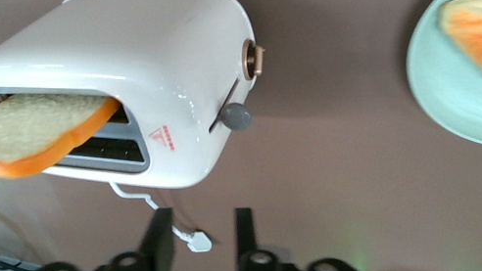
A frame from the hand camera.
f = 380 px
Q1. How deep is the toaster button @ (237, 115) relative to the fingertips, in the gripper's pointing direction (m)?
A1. 0.131

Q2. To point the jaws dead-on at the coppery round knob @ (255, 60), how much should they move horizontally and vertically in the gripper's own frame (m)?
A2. right 0.033 / up 0.054

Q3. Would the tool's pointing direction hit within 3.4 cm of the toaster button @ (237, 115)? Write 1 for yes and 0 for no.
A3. 1

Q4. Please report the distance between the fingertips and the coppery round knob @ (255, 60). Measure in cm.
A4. 21.6

